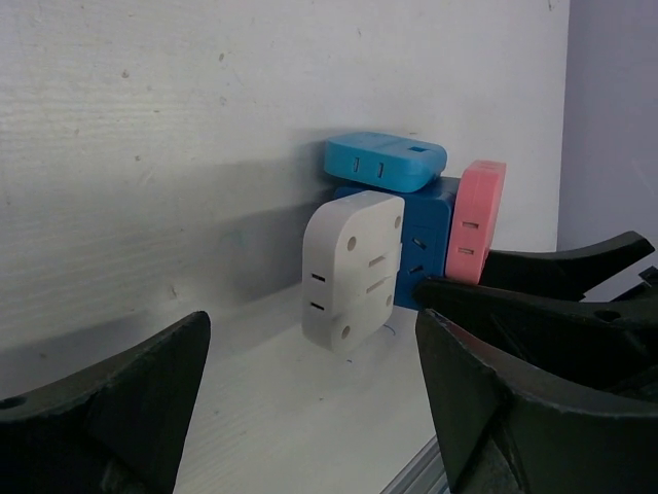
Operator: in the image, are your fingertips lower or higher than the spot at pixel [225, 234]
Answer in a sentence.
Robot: In the image, the fingertips appear lower than the spot at pixel [225, 234].
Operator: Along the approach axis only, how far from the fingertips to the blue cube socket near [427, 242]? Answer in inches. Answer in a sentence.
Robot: Depth-wise, along the approach, the blue cube socket near [427, 242] lies in front of the fingers by 1.9 inches.
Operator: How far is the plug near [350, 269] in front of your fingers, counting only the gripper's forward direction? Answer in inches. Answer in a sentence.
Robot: For the fingertips to be even with the plug near [350, 269], the arm must advance 0.8 inches.
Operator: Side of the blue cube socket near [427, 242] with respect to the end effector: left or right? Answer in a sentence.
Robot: From the hand's current position, the blue cube socket near [427, 242] is to the right.
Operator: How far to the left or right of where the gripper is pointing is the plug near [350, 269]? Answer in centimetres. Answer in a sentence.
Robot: Relative to the jaws, the side-to-side position of the plug near [350, 269] is 1.4 centimetres to the right.
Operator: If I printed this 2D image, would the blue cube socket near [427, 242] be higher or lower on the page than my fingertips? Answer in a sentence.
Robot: In the 2D image, the blue cube socket near [427, 242] appears higher than the fingertips.
